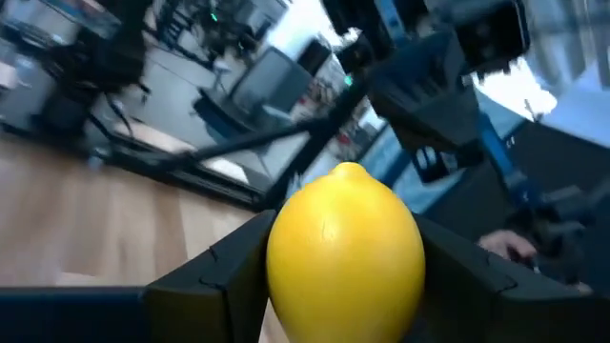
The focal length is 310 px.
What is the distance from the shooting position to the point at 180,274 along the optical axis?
0.063 meters

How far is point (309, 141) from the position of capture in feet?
1.903

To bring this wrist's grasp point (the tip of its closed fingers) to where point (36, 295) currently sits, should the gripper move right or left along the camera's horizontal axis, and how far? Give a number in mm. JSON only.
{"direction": "left", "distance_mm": 42}

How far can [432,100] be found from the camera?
185 millimetres

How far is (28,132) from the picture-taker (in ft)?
1.234

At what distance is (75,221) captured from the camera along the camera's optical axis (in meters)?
0.333

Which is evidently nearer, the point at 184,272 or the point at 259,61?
the point at 184,272

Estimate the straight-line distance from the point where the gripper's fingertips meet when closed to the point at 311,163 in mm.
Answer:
496

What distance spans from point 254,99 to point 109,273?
7.420ft

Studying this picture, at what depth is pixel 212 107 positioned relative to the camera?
2.152 metres

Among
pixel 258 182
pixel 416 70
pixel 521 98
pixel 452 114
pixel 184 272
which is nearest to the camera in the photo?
pixel 184 272

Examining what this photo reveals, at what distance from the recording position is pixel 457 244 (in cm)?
7.6

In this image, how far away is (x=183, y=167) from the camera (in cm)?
50.0

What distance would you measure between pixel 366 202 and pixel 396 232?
0.41 inches

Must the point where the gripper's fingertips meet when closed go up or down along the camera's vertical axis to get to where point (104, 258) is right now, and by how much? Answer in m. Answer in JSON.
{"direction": "down", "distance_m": 0.069}

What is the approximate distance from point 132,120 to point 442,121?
1.913 ft

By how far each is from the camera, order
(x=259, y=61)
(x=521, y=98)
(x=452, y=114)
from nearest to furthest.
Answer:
(x=452, y=114)
(x=259, y=61)
(x=521, y=98)

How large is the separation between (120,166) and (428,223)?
0.482 metres

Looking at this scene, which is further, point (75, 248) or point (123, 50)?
point (123, 50)

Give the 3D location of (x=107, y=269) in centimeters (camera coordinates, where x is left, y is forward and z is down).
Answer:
(20.4, 31.3, 9.7)

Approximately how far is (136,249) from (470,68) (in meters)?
0.385

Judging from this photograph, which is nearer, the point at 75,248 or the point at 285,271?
the point at 285,271

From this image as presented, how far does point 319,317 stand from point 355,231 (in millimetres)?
22

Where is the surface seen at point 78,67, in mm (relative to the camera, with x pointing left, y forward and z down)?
(276, 370, -130)

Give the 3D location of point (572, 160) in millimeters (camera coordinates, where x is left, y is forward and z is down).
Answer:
(-1433, 1650, -75)

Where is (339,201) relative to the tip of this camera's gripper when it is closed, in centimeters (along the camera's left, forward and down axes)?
(0.2, -2.9, -1.2)

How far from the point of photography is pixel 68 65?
1.206 ft
